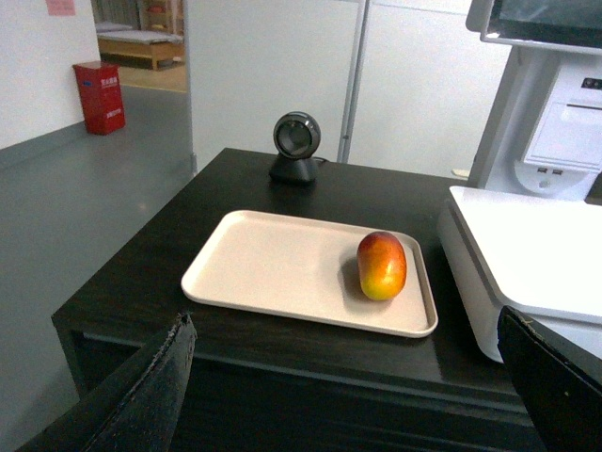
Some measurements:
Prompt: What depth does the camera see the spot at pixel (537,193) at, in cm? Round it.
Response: 64 centimetres.

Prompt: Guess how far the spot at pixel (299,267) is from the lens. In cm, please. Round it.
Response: 51 centimetres.

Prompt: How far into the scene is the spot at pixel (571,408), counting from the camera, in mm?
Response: 75 millimetres.

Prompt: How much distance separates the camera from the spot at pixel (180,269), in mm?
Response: 481 millimetres.

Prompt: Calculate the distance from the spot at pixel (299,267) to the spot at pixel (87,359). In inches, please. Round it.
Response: 11 inches.

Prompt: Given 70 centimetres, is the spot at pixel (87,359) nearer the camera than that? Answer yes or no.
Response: Yes.

